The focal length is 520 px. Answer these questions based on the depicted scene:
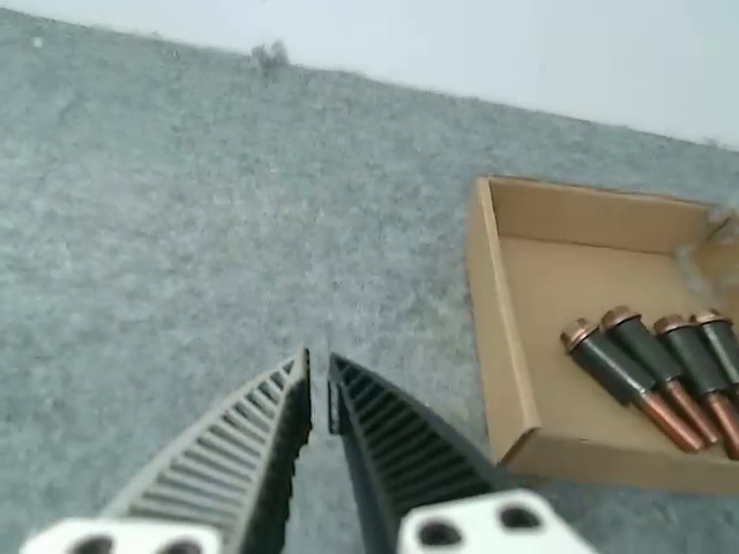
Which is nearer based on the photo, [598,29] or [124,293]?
[124,293]

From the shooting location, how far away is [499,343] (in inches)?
8.86

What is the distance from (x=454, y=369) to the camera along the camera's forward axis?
247 mm

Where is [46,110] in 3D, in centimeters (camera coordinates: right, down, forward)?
(-20.4, -11.0, 33.2)

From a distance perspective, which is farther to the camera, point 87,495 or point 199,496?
point 87,495

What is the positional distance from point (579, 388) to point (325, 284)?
0.137 metres

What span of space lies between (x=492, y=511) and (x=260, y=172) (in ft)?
0.918

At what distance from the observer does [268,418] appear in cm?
10.1

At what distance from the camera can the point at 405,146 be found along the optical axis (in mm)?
361

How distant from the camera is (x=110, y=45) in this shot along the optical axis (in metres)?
0.389

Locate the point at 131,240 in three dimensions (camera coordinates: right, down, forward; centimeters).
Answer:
(-12.3, -2.2, 27.1)

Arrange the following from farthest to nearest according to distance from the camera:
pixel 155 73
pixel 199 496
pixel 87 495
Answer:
pixel 155 73, pixel 87 495, pixel 199 496

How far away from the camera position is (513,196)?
0.304m

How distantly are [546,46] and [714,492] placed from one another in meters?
0.366

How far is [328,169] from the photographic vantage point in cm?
33.1

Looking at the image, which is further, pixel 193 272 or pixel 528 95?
pixel 528 95

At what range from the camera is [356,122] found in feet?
1.202

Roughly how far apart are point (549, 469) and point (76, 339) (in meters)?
0.210

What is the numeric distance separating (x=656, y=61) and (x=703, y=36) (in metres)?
0.037

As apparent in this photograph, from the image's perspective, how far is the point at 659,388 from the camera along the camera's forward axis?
24.9cm

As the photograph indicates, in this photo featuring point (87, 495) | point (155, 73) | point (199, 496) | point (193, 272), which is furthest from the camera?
point (155, 73)

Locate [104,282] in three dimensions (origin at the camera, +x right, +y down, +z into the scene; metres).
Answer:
(-0.127, 0.000, 0.252)

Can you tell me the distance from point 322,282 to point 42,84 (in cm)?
24.9
